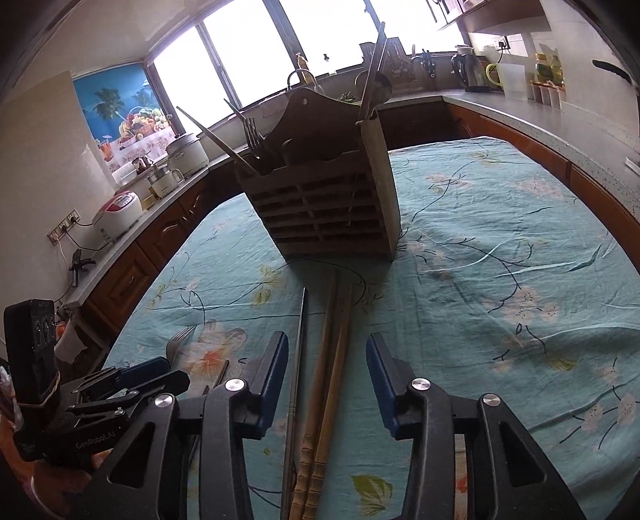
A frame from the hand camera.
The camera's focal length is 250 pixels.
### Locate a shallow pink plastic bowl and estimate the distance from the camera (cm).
This image doesn't seem to have a shallow pink plastic bowl in it.

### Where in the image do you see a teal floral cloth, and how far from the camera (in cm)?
x=500, y=240, 19.2 cm

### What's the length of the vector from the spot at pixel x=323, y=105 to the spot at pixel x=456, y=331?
I get 22.9 cm.

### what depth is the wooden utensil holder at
It's about 21.7 cm away.

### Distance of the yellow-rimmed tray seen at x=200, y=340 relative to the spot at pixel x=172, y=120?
There isn't a yellow-rimmed tray in this view.

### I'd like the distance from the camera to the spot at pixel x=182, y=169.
Roughly 132.0 cm.

